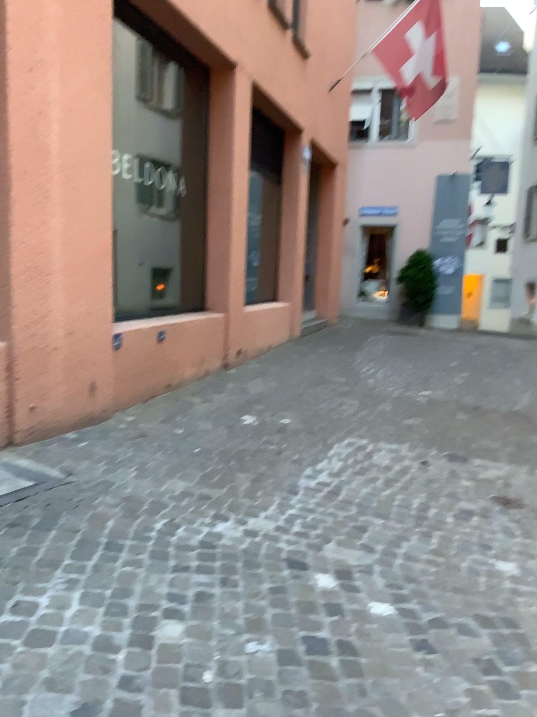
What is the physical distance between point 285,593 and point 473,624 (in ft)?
2.36

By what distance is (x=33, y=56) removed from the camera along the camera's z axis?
3.46m

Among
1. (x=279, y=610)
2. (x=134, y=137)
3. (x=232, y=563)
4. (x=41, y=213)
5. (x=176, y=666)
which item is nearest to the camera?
(x=176, y=666)

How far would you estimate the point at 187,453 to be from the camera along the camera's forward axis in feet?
12.2

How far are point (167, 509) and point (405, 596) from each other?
118cm

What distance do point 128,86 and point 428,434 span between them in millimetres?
3413

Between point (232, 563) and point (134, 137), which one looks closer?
point (232, 563)

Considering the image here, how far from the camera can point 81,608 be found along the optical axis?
2.04 metres

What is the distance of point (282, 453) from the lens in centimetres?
391

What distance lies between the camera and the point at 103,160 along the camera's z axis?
3.94 metres

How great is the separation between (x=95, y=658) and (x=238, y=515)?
47.2 inches

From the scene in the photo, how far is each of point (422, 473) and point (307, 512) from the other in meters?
1.12

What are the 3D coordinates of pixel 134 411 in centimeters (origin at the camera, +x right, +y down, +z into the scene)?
(-100, 46, 446)

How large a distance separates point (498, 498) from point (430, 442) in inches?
37.8

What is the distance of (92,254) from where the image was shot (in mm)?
3965

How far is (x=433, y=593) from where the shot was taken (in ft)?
8.00

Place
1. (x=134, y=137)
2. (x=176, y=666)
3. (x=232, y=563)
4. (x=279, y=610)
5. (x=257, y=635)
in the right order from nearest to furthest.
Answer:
(x=176, y=666), (x=257, y=635), (x=279, y=610), (x=232, y=563), (x=134, y=137)

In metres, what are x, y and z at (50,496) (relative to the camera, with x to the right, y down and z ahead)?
(-1.06, 0.71, 2.90)

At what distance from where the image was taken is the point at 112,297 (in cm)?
420

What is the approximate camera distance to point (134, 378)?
4648mm

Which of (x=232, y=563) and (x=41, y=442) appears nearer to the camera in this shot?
(x=232, y=563)

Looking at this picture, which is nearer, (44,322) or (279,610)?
(279,610)

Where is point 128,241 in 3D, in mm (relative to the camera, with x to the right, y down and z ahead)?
(-1026, -810, 4391)
